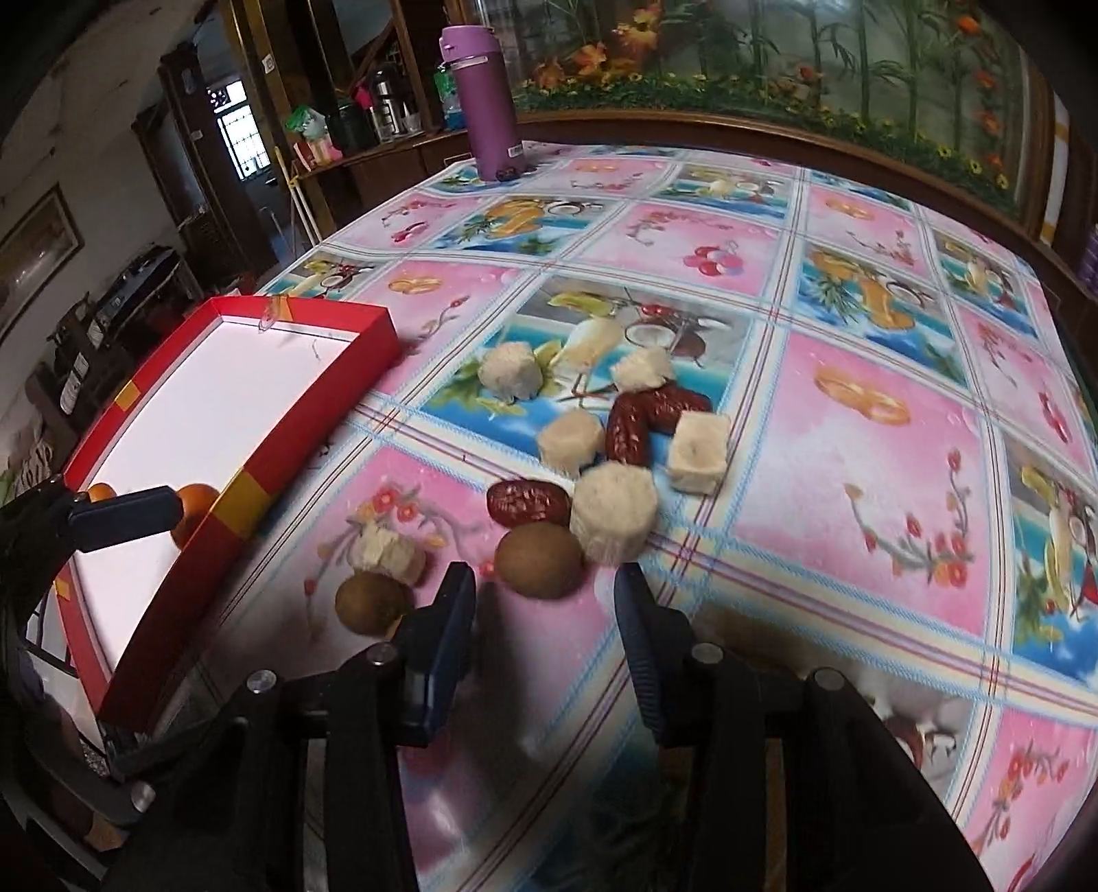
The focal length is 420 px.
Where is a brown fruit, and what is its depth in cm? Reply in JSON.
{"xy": [539, 558], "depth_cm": 11.5}
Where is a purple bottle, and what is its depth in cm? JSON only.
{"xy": [493, 153], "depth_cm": 40.2}
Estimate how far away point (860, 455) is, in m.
0.14
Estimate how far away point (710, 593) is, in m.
0.12
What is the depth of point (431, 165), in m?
1.16
